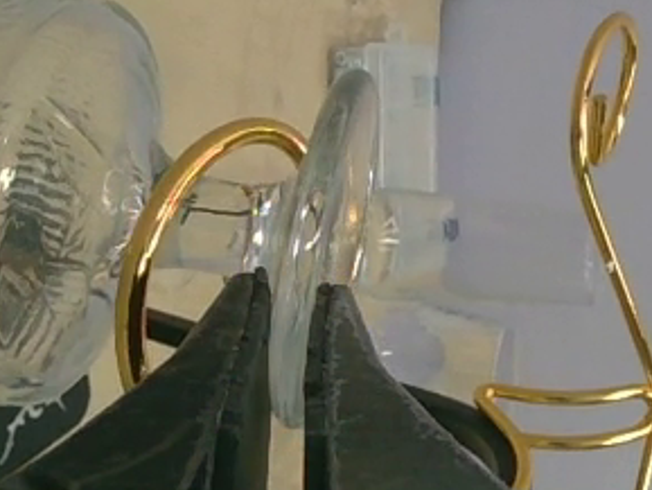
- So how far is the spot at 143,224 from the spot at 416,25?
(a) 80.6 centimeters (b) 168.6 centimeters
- a
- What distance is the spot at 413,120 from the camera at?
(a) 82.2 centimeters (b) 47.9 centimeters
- a
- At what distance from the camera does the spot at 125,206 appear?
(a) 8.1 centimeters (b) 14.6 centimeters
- b
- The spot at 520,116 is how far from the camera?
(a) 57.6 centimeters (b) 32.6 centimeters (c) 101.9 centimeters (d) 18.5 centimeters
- c
